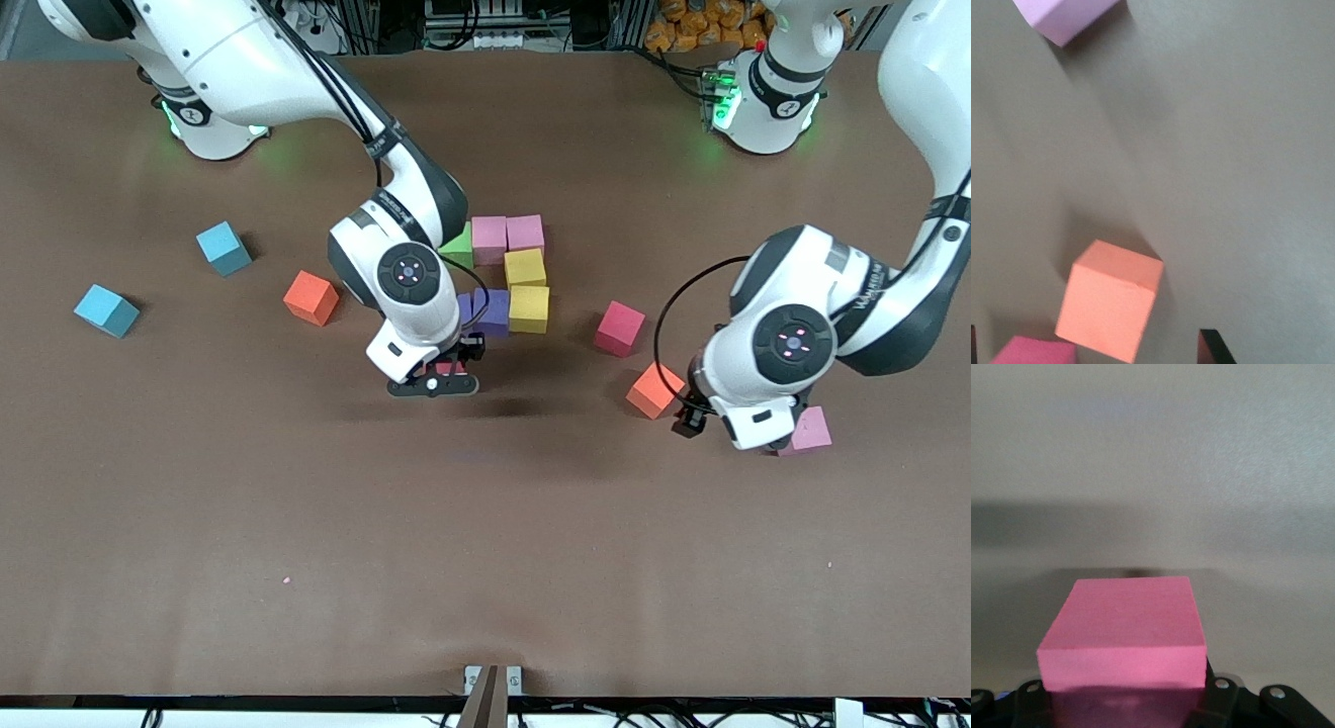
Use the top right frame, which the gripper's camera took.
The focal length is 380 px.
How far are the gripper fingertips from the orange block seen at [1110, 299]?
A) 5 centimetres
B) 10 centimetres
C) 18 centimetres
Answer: B
